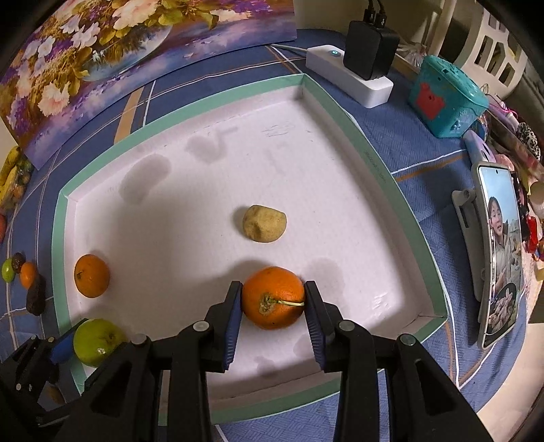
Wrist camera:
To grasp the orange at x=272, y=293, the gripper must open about 3.3 cm.
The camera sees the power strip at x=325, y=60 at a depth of 18.0 cm.
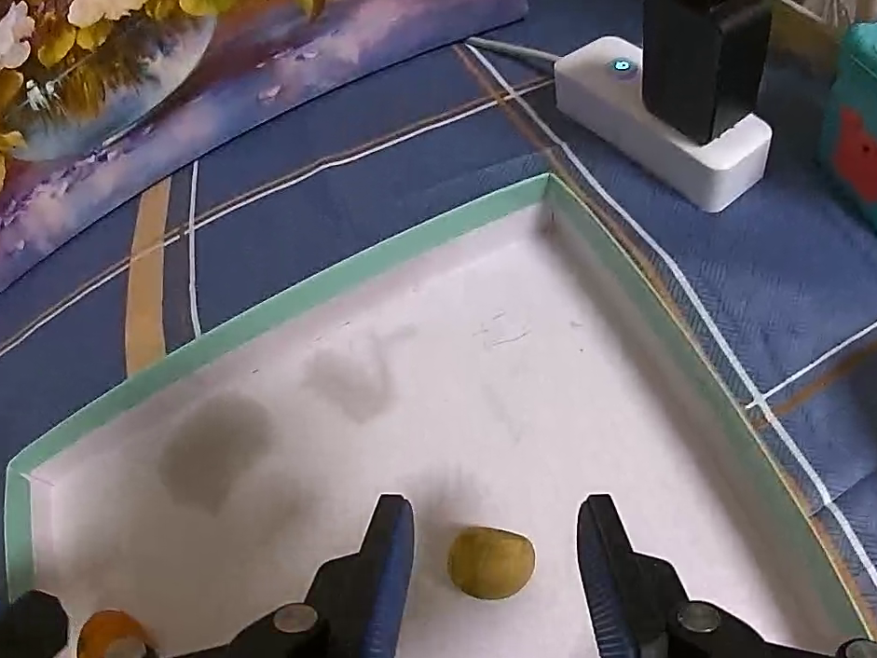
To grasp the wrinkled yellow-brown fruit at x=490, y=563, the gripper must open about 2.6 cm.
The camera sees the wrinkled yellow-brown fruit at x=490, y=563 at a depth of 16.3 cm.
